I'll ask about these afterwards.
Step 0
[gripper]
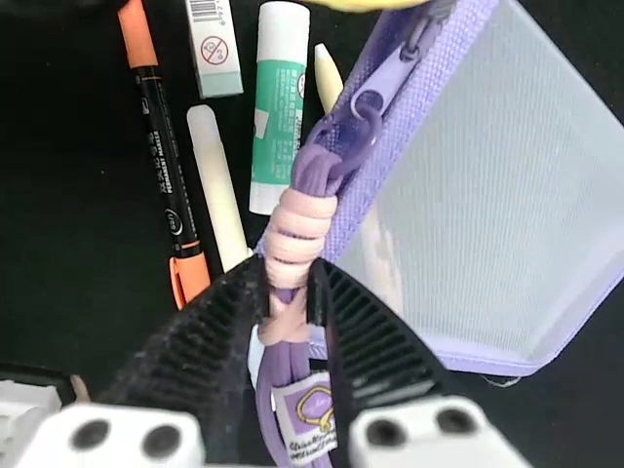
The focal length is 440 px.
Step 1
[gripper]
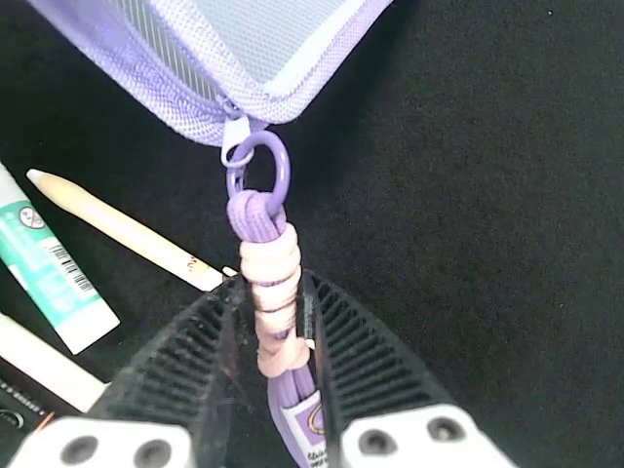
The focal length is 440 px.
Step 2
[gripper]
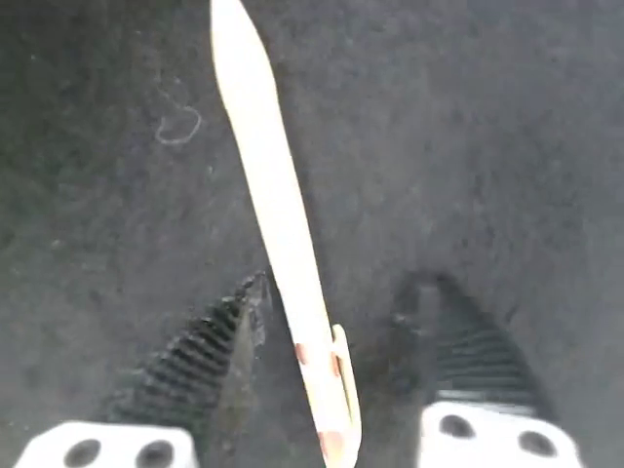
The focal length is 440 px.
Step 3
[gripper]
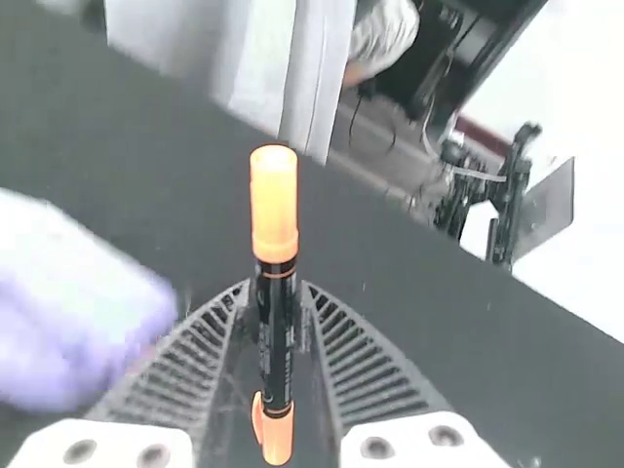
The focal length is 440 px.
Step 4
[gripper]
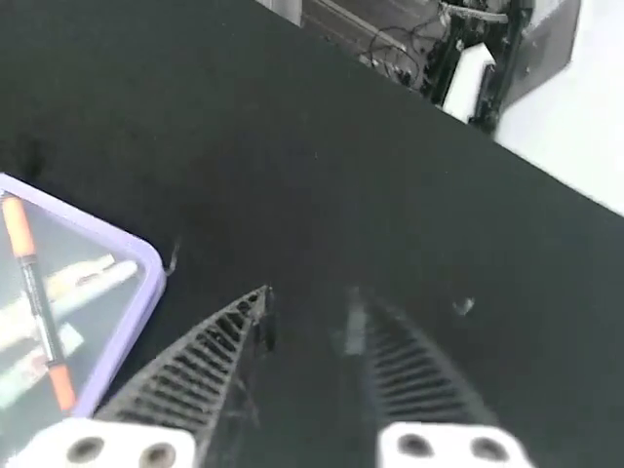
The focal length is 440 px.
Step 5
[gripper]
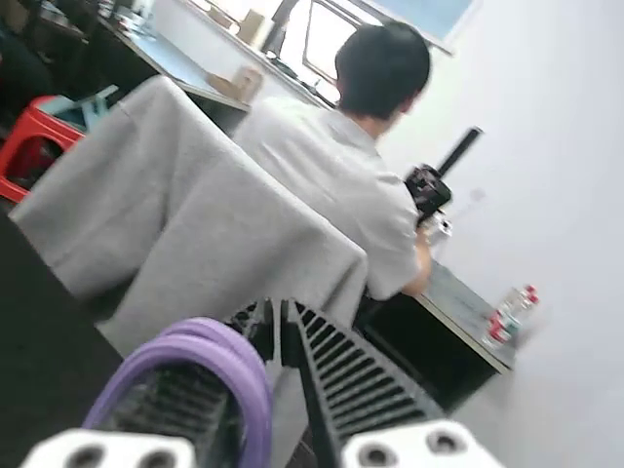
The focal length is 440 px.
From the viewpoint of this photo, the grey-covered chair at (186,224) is 26.2 inches away.
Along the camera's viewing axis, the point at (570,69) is 63.5 inches out.
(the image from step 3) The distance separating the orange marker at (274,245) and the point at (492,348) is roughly 14.0 inches.
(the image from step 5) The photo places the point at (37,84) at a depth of 63.6 inches.
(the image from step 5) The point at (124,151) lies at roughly 27.9 inches from the camera.
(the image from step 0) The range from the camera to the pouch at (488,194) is 9.5 inches.
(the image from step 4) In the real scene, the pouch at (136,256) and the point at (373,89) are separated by 10.2 inches, point to point.
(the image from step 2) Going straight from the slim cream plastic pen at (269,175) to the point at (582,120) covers 3.3 inches.
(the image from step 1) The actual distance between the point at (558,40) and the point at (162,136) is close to 9.3 inches.
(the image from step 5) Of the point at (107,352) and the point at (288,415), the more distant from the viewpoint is the point at (288,415).
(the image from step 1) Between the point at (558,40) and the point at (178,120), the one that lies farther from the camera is the point at (558,40).
